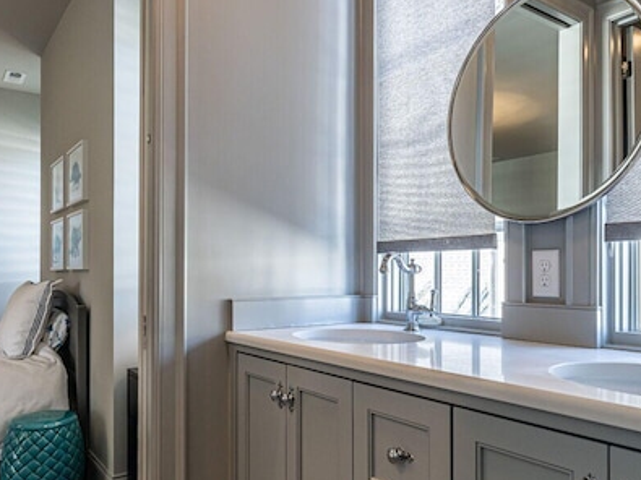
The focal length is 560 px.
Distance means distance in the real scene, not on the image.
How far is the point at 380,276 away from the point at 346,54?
0.82m

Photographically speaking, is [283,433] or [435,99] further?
[435,99]

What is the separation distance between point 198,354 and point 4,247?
419cm

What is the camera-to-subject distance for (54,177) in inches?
146

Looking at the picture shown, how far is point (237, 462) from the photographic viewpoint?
165cm

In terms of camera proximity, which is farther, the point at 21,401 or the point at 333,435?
the point at 21,401

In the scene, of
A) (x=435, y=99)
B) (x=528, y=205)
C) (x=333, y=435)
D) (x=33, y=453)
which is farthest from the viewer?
(x=33, y=453)

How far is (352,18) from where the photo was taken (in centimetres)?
212

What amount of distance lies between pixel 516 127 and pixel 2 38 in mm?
3915

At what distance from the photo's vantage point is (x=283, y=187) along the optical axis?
1.87 meters

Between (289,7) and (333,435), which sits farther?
(289,7)

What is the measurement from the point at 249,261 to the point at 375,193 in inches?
22.6

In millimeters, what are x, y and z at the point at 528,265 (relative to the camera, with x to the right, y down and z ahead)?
(570, 71, 1537)

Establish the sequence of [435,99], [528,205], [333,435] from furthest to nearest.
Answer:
[435,99] > [528,205] > [333,435]

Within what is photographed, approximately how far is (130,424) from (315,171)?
1451 millimetres

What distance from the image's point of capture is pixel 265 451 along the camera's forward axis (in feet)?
5.01

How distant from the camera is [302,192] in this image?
6.31 ft

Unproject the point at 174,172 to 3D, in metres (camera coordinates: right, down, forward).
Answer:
(-0.43, -0.20, 1.64)

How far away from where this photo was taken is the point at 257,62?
5.99 ft

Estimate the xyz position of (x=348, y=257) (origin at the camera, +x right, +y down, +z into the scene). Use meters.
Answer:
(0.10, 0.06, 2.05)

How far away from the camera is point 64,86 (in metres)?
3.61

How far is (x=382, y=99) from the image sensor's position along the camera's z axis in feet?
6.86

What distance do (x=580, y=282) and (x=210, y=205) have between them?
1.05 meters
